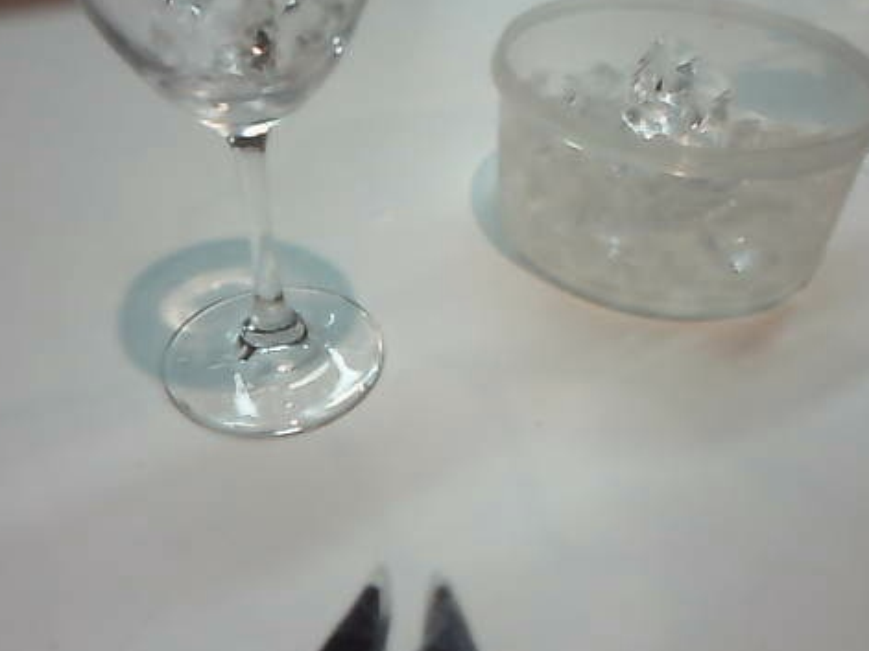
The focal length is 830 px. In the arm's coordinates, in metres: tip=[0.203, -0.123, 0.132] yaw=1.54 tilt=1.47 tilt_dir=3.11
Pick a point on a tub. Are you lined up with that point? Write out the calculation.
Tub: at (689, 161)
Going straight down, the gripper lands: below the picture
Gap right in the picture: about 0.074 m
Gap up in the picture: about 0.197 m
Picture right, in the arm's axes = (cos(yaw), sin(yaw)) = (cos(1.54), sin(1.54)) = (0.031, 1.000)
Picture up, in the arm's axes = (-sin(yaw), cos(yaw)) = (-1.000, 0.031)
Move = gap right * picture right + gap up * picture up = 0.074 * (0.031, 1.000) + 0.197 * (-1.000, 0.031) = (-0.195, 0.080) m
Goal = tip + move = (0.203, -0.123) + (-0.195, 0.080) = (0.008, -0.043) m
Distance to move = sqrt((-0.195)^2 + 0.080^2) = 0.211 m
Lined up (within 0.02 m)? 0.211 >= 0.02, so no
